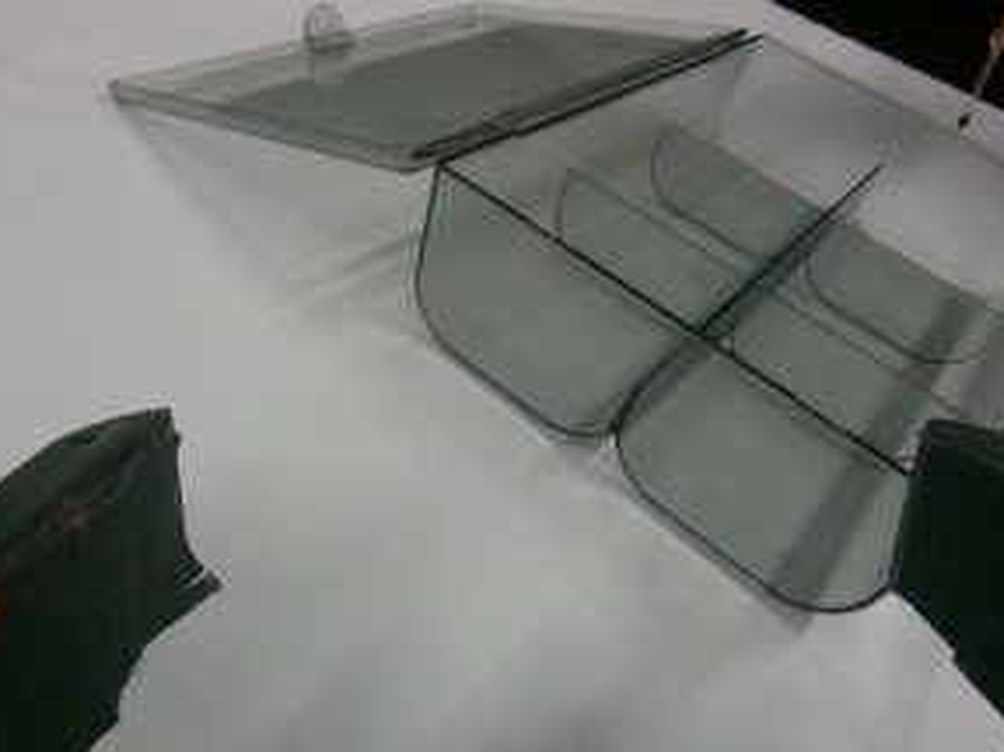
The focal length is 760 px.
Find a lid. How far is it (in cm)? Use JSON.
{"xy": [393, 96], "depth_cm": 27.2}
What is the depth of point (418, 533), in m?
0.151
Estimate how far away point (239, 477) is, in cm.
15.1
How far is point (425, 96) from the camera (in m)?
0.277
